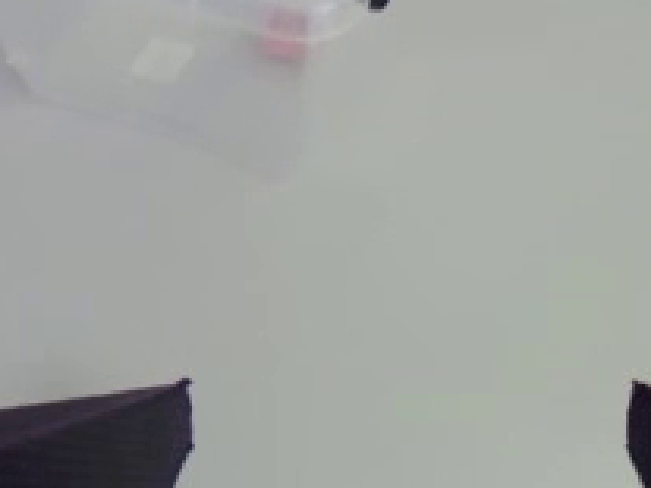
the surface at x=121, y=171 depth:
18.5 inches
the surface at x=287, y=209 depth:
18.0 inches
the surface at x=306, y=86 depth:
19.9 inches
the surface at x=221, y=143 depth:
18.9 inches
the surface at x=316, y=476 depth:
14.9 inches
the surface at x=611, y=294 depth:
17.1 inches
